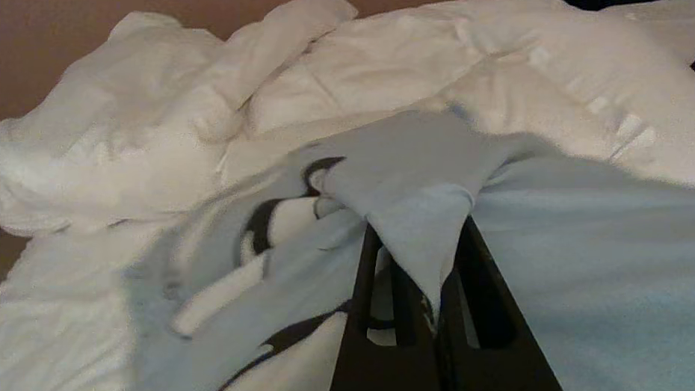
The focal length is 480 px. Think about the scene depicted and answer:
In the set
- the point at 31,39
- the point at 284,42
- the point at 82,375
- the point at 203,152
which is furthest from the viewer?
the point at 31,39

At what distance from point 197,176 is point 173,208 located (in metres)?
0.079

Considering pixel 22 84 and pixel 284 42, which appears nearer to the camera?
pixel 284 42

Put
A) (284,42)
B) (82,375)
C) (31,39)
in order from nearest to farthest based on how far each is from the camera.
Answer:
(82,375), (284,42), (31,39)

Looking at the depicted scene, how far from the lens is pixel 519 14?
3.823ft

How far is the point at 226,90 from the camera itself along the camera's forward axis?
1055mm

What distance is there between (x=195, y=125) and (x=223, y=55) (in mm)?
248

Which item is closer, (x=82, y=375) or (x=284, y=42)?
(x=82, y=375)

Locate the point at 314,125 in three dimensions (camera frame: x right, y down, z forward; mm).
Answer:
(-70, -149, 1071)

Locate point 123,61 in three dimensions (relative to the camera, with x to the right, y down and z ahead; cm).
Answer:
(-53.2, -31.8, 122.0)

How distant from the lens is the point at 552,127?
0.856 m

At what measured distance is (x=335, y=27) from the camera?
58.02 inches

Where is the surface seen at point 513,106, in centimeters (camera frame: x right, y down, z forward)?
(31.9, -17.1, 92.0)

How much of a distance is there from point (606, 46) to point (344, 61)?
64.1cm

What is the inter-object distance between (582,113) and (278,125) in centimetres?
64.2

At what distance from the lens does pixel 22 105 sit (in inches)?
83.73

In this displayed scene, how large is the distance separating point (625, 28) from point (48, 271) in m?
1.312

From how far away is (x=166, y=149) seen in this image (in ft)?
3.098

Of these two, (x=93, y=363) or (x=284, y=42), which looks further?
(x=284, y=42)

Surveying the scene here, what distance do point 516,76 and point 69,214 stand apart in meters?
0.925

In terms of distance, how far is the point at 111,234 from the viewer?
1.005 meters

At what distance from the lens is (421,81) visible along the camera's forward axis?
3.770 feet

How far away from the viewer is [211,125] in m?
0.992
